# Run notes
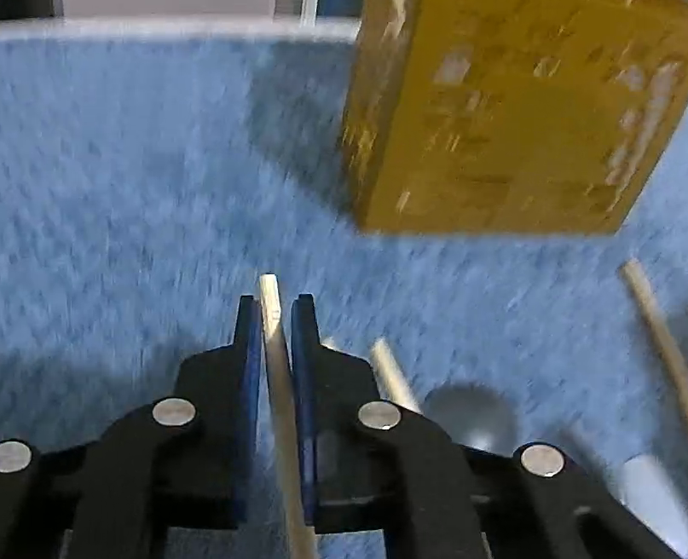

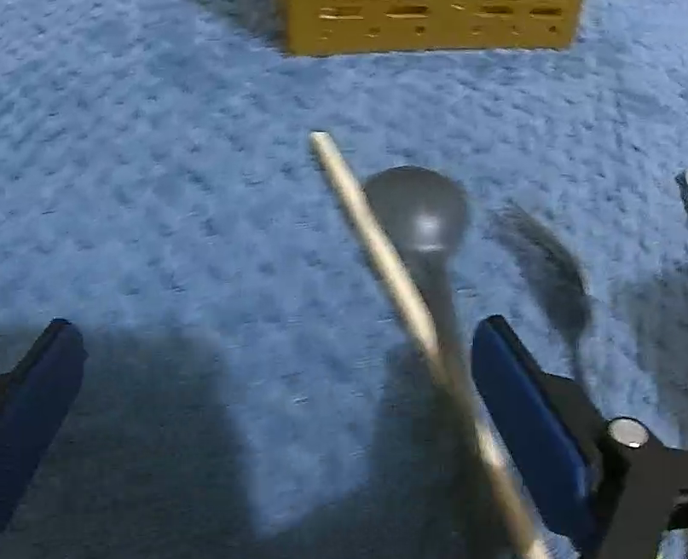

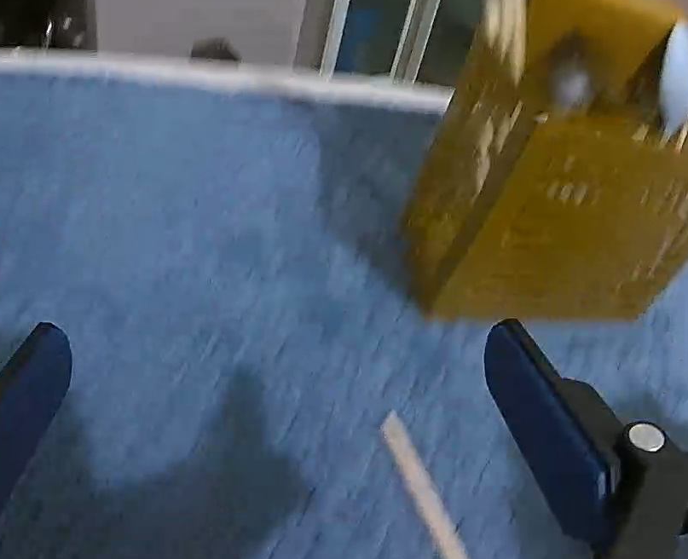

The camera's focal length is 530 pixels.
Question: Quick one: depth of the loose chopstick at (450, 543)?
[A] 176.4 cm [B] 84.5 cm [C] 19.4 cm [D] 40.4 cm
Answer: [C]

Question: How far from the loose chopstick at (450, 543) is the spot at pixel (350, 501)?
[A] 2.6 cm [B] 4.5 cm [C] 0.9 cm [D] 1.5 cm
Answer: [B]

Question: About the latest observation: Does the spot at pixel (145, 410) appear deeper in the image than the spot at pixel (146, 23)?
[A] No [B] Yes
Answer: [A]

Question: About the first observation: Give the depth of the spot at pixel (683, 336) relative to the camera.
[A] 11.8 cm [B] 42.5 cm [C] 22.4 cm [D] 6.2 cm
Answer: [C]

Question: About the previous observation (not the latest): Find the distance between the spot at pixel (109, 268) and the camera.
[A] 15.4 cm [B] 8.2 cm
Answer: [A]

